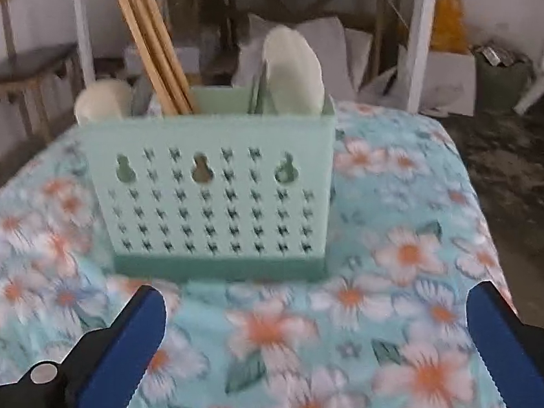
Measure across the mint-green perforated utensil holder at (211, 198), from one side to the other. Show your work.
True size: about 14.8 cm
Opposite edges: (207, 88), (207, 278)
Size in pixels = 278 - 88 = 190 px
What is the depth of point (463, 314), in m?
0.28
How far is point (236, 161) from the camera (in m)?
0.26
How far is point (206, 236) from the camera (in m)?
0.29
